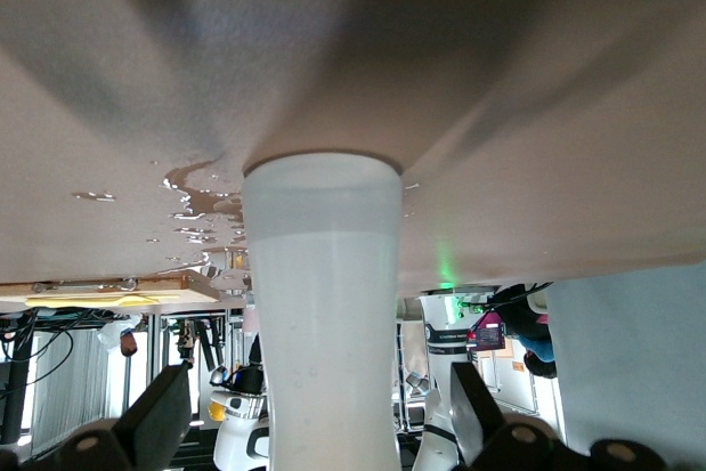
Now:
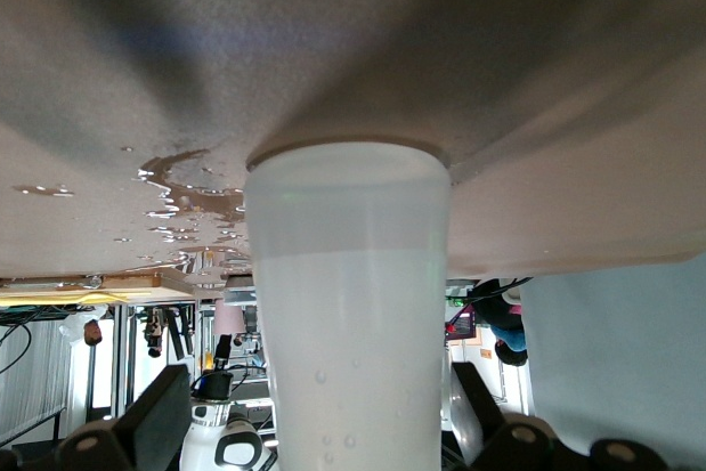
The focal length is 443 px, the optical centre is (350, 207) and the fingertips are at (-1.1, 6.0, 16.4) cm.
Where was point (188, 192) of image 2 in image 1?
[203, 195]
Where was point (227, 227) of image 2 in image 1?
[240, 227]
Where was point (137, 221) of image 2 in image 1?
[165, 223]
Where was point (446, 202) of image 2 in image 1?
[398, 203]
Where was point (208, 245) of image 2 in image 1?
[226, 246]
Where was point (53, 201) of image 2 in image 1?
[99, 205]
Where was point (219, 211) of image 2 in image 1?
[231, 212]
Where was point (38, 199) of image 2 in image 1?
[88, 203]
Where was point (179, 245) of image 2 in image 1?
[201, 246]
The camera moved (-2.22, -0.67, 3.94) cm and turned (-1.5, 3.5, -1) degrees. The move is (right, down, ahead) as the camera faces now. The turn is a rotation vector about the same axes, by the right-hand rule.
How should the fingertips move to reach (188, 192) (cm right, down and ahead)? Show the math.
Same point in image 1: (203, 195)
Lens distortion: small
Corrected for the turn = (203, 195) rotated by (1.5, -3.5, 1) degrees = (172, 180)
Disparity in x = 172 - 188 = -16 px
Pixels from centre = 172 - 350 = -178 px
Depth = (focal length * move right - pixels from centre * move ahead) / disparity = (443 * (-2.22) - (-178) * 3.94) / (-16) = (-983.46 - (-701.32)) / (-16) = -282.14 / (-16) = 17.6 cm
Right of the camera = (x - centre x) * depth / focal length = (188 - 350) * 17.6 / 443 = -6.4 cm
Down from the camera = (y - centre y) * depth / focal length = (192 - 207) * 17.6 / 443 = -0.6 cm
Offset = (right, down, depth) - fingertips = (-6.4, -0.6, 17.6) - (-1.1, 6.0, 16.4) = (-5.3, -6.6, 1.2) cm
Between the fingers? no
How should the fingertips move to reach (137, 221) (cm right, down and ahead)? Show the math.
Same point in image 1: (165, 223)
Lens distortion: small
Corrected for the turn = (165, 223) rotated by (1.5, -3.5, 1) degrees = (132, 208)
Disparity in y = 208 - 221 = -13 px
Pixels from centre = 208 - 207 = 1 px
Depth = (focal length * move down - pixels from centre * move ahead) / disparity = (443 * (-0.67) - 1 * 3.94) / (-13) = (-296.81 - 3.94) / (-13) = -300.75 / (-13) = 23.1 cm
Right of the camera: about -11.3 cm
Down from the camera: about 0.8 cm
Offset = (right, down, depth) - fingertips = (-11.3, 0.8, 23.1) - (-1.1, 6.0, 16.4) = (-10.2, -5.2, 6.7) cm
Between the fingers? no
